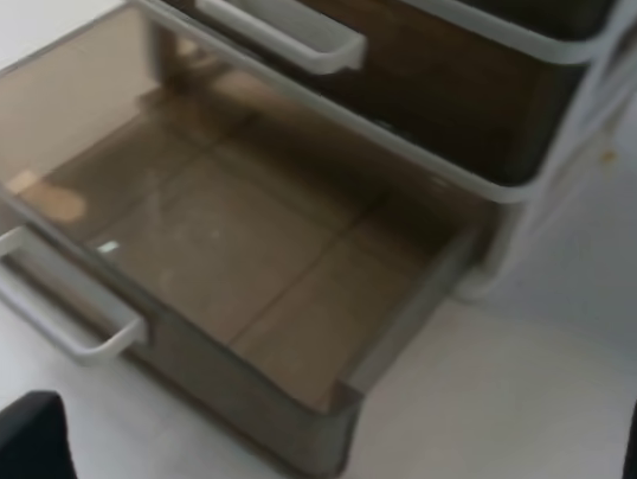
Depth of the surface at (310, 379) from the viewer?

16.2 in

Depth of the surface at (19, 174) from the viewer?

19.5 in

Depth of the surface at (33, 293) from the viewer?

17.1 in

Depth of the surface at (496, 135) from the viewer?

14.9 in

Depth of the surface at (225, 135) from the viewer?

20.8 in

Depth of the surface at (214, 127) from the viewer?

21.0 in

